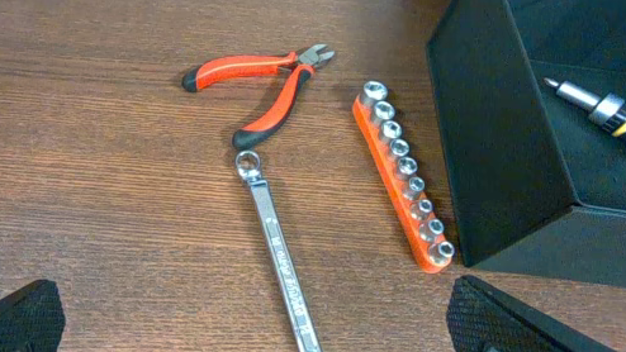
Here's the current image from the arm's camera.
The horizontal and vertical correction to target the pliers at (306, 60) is 3 centimeters right and 0 centimeters up.
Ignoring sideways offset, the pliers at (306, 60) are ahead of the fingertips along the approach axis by 22 centimeters.
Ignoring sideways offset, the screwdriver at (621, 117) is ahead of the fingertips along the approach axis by 19 centimeters.
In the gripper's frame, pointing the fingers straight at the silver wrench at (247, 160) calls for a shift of 1 centimeter left and 4 centimeters down.
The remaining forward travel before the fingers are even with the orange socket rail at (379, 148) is 16 centimeters.
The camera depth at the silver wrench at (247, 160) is 25 centimeters.
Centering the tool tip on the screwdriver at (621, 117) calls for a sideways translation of 24 centimeters right.
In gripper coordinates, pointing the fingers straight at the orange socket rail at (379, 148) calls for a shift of 8 centimeters right and 4 centimeters down.
